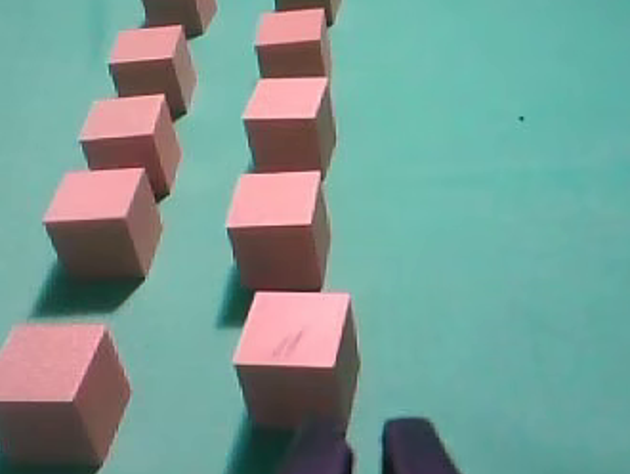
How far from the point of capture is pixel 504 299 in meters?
0.308

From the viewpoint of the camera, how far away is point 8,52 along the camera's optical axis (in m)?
0.501

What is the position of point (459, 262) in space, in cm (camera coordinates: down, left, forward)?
(0.9, -5.0, 32.4)

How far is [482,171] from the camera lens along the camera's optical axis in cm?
36.4

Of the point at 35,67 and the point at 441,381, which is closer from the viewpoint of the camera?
the point at 441,381

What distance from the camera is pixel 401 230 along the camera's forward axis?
341 millimetres

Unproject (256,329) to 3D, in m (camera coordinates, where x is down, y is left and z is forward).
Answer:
(0.026, 0.016, 0.269)

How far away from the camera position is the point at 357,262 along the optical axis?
331mm

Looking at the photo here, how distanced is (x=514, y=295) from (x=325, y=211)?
0.235ft

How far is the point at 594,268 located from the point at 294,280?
10.2cm

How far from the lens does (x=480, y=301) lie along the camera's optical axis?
1.013ft

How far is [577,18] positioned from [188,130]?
196 millimetres

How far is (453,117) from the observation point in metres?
0.394

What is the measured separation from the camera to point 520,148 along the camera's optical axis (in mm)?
372

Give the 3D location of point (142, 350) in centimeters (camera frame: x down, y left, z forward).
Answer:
(3.7, 5.6, 31.0)

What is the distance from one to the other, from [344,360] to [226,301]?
69 mm

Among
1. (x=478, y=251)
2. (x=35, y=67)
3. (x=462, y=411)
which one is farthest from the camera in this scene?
(x=35, y=67)

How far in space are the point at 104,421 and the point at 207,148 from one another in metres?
0.156

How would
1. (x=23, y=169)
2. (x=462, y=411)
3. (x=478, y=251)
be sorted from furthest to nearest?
(x=23, y=169) → (x=478, y=251) → (x=462, y=411)

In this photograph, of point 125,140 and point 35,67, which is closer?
point 125,140

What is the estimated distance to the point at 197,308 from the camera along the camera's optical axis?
323 millimetres

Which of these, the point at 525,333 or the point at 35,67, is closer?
the point at 525,333

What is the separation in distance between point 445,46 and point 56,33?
0.704 ft
